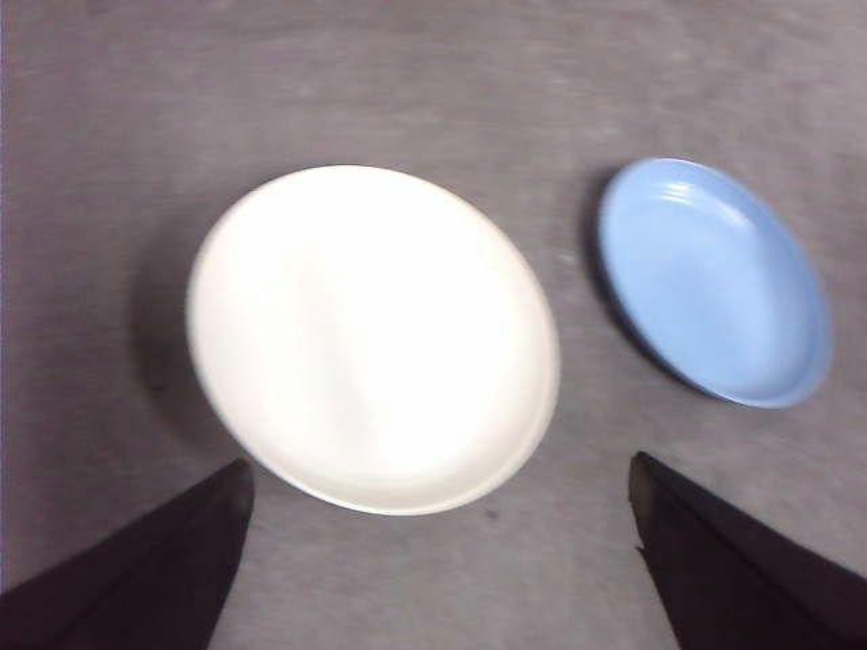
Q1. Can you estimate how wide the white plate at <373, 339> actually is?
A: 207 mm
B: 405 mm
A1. A

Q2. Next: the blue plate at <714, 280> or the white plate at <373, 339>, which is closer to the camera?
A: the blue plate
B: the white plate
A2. B

